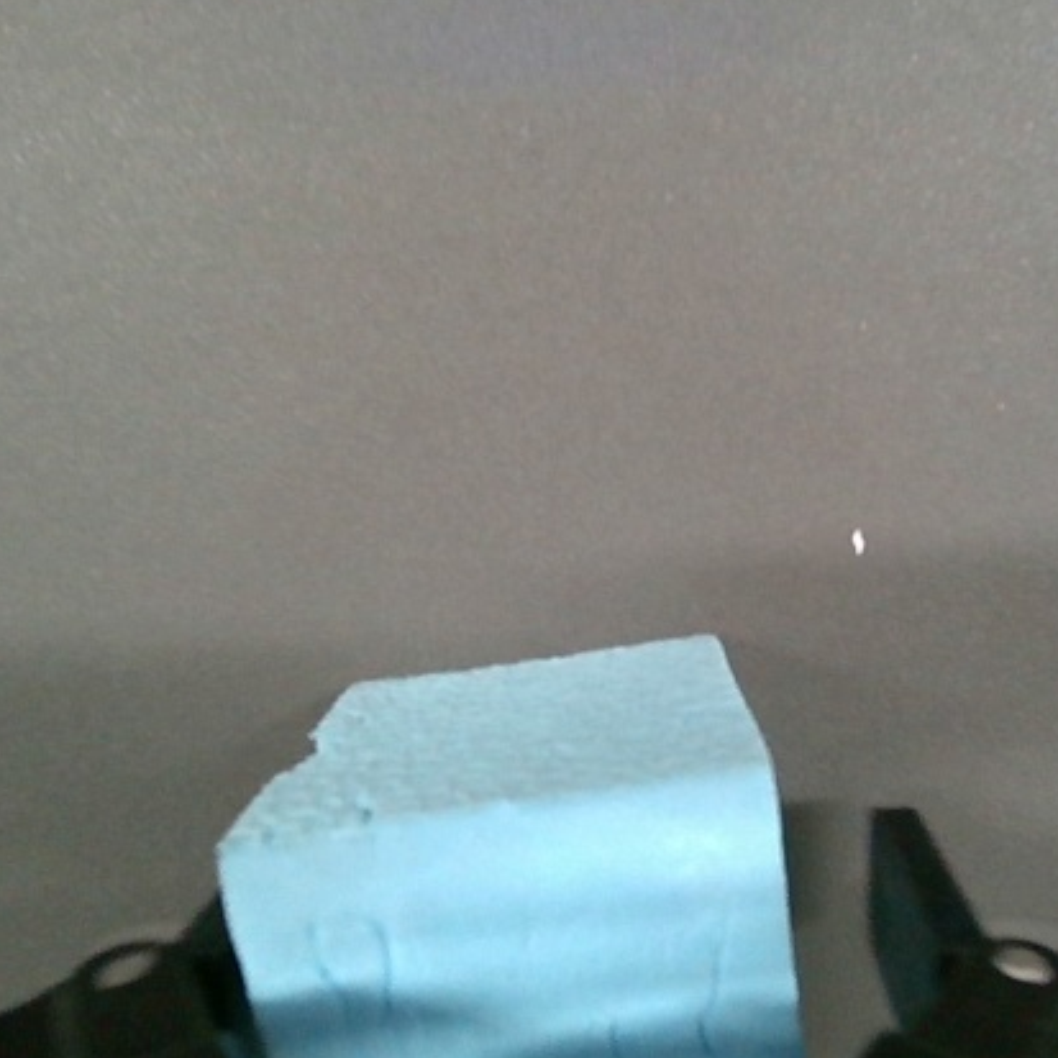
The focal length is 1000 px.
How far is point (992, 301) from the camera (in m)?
0.160
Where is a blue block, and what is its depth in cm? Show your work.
Position in the image: (508, 900)
Edges: (231, 927), (781, 871)
Size in the image = √((781 - 231)² + (927 - 871)²) = 553 px
True size ≈ 5.7 cm
Distance = focal length · true size / size in the image = 1000 · 5.7 / 553 = 10.3 cm
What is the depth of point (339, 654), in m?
0.159
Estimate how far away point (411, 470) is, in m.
0.157
